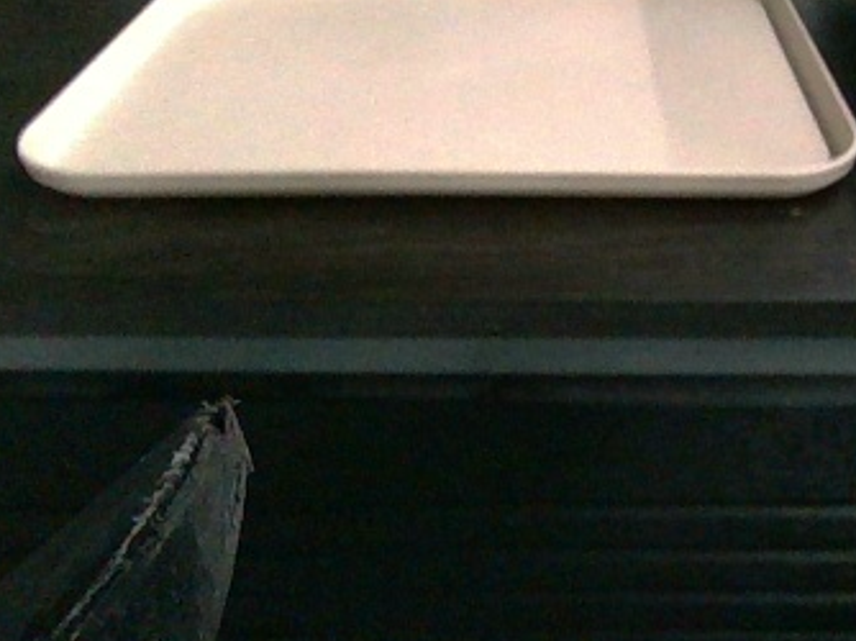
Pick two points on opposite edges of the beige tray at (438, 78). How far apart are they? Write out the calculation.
Real size ≈ 30.9 cm
Edges: (75, 78), (829, 78)
Apparent size = 829 - 75 = 754 px
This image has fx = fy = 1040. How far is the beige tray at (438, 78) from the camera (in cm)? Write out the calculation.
Distance = focal length · real size / apparent size = 1040 · 30.9 / 754 = 42.6 cm
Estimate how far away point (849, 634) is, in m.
0.374
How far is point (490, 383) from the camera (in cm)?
32.4
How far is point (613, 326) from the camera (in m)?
0.318
